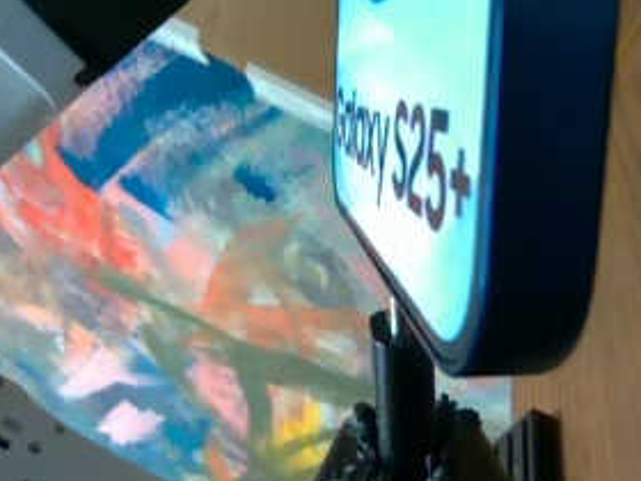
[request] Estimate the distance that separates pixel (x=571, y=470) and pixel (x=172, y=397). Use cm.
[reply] Approximately 90.8 cm
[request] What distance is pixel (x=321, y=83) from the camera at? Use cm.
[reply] Approximately 83.3 cm
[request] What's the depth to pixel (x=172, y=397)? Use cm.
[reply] Approximately 130.4 cm
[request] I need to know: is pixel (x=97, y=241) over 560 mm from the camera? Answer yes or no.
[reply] Yes
